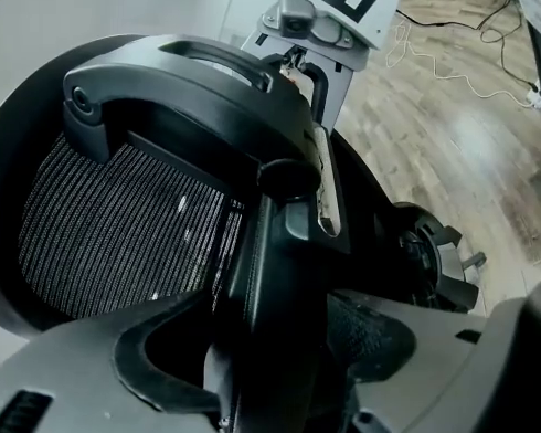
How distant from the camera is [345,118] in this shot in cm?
218.8

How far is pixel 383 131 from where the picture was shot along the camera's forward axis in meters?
1.463

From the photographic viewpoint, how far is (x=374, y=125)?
5.225ft

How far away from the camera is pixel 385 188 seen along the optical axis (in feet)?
4.416

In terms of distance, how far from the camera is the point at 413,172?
1.102m

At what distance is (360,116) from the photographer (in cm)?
185.4

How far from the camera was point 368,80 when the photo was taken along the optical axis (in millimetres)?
1771

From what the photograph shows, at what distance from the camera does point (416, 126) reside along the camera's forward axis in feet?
3.582

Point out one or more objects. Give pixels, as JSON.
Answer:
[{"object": "office chair", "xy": [125, 226]}]

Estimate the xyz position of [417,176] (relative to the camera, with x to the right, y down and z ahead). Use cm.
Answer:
(118.2, -31.3, 106.1)
